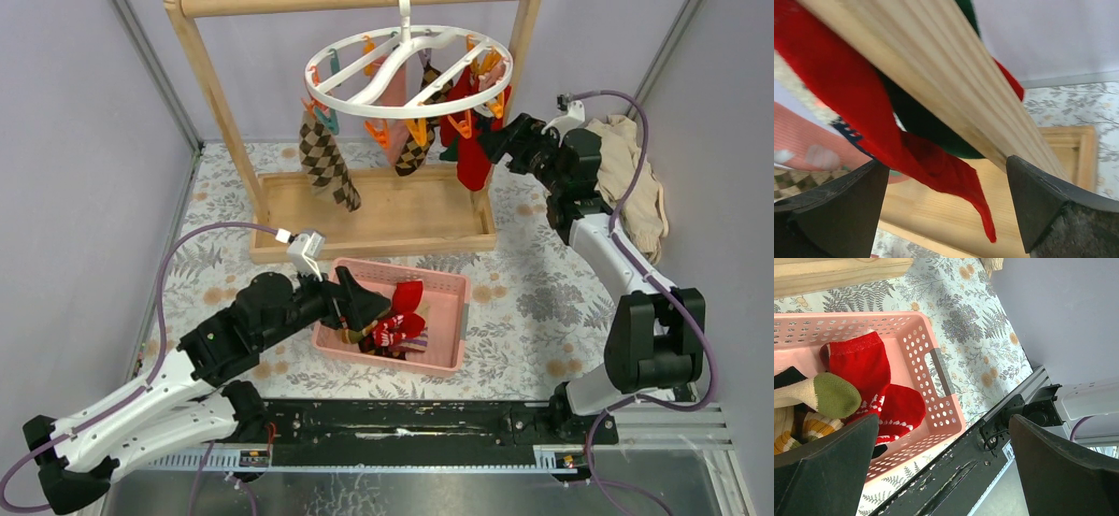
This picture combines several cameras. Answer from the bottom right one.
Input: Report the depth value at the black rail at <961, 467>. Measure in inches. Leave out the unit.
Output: 17.7
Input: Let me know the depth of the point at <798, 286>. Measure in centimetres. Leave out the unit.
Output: 32.5
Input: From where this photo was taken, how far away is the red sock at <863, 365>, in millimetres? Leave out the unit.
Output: 306
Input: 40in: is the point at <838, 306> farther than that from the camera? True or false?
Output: false
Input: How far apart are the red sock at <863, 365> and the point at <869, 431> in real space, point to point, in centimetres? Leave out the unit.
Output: 19.4
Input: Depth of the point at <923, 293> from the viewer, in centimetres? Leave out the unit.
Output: 51.2
